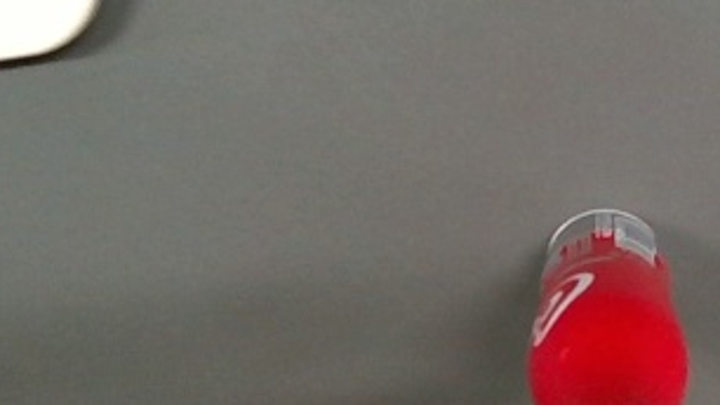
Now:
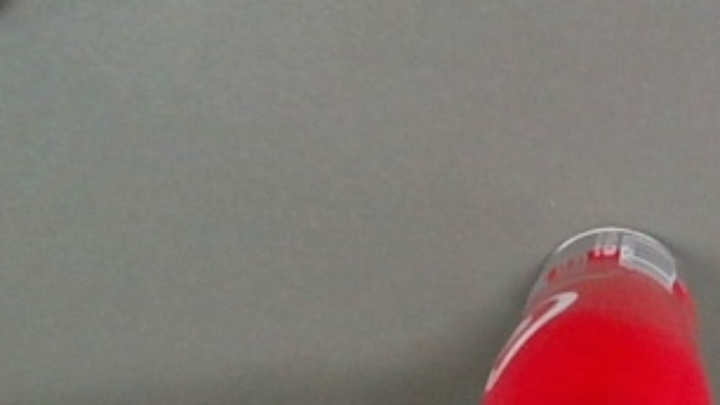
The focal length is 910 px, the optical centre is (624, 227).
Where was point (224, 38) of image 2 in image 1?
[292, 59]
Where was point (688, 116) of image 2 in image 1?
[660, 118]
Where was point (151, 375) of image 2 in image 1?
[242, 320]
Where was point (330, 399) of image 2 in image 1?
[381, 337]
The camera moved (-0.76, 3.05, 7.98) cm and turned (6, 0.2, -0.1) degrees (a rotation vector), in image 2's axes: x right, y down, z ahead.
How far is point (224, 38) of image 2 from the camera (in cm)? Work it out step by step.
Same point in image 1: (292, 59)
Lens distortion: small
Without the rotation = (292, 59) rotated by (-6, -0.2, 0.1) degrees = (293, 155)
Parallax in y = 155 - 38 = 117 px
Pixels from centre = 155 - 227 = -72 px
Depth = (focal length * move down - pixels from centre * move ahead) / parallax = (910 * 3.05 - (-72) * 7.98) / 117 = (2775.5 - (-574.56)) / 117 = 3350.06 / 117 = 28.6 cm
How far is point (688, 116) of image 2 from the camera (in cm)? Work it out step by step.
Same point in image 1: (660, 118)
Lens distortion: small
Without the rotation = (660, 118) rotated by (-6, -0.2, 0.1) degrees = (657, 214)
Parallax in y = 214 - 116 = 98 px
Pixels from centre = 214 - 227 = -13 px
Depth = (focal length * move down - pixels from centre * move ahead) / parallax = (910 * 3.05 - (-13) * 7.98) / 98 = (2775.5 - (-103.74)) / 98 = 2879.24 / 98 = 29.4 cm
